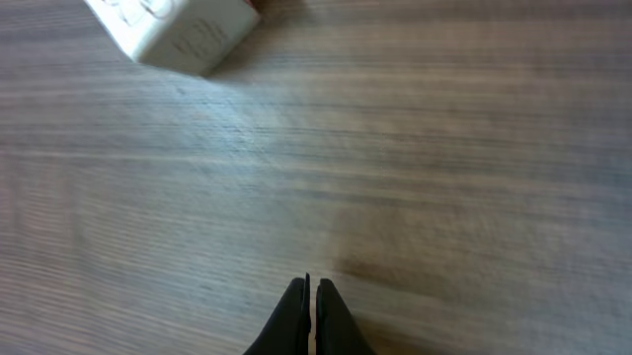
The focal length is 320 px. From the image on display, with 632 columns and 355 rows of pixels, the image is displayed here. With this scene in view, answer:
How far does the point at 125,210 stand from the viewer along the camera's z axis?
0.434ft

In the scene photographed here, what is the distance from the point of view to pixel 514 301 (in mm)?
96

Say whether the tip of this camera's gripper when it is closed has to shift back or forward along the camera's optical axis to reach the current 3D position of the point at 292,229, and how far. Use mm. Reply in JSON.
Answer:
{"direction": "forward", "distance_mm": 18}

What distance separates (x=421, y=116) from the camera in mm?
96

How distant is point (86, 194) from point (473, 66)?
6.14 inches

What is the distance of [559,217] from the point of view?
0.089 meters

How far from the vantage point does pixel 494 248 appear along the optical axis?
9.5 centimetres

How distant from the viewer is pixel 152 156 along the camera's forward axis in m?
0.125

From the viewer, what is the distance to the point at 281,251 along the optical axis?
0.115 m

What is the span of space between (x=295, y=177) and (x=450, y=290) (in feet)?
0.202

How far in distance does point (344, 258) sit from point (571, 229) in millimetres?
66

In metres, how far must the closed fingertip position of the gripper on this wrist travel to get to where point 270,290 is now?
0.029

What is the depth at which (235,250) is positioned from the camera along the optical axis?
4.73 inches

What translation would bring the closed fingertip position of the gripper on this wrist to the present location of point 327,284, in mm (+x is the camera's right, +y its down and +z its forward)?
(4, -6, -9)

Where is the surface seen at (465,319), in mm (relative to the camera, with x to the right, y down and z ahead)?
(48, 45, 100)

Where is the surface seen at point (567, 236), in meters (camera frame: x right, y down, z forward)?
(0.072, 0.017, 0.089)

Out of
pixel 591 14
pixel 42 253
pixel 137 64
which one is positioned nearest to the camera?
pixel 591 14

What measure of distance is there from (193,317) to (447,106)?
12.4 centimetres

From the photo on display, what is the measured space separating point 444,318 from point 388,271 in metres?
0.023

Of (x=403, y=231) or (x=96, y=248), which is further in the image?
(x=96, y=248)

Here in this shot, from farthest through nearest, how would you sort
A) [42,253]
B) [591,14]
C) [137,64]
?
[42,253]
[137,64]
[591,14]

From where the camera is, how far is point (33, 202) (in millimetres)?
147

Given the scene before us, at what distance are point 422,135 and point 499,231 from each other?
36 millimetres

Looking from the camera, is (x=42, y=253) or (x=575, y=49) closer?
(x=575, y=49)

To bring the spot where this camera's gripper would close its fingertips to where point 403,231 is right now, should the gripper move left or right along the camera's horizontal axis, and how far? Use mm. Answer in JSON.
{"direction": "right", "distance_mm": 29}

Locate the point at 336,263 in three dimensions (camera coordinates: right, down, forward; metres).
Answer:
(0.008, 0.030, 0.110)
